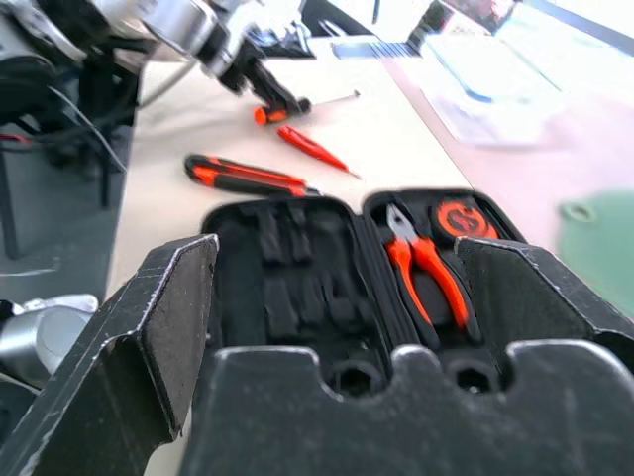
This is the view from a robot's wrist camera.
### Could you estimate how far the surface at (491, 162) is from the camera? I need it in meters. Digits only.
0.508

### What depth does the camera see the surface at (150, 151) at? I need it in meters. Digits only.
0.464

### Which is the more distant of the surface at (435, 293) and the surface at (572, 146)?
surface at (572, 146)

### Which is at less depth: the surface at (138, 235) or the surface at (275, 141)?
surface at (138, 235)

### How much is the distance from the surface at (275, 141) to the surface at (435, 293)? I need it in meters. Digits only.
0.282

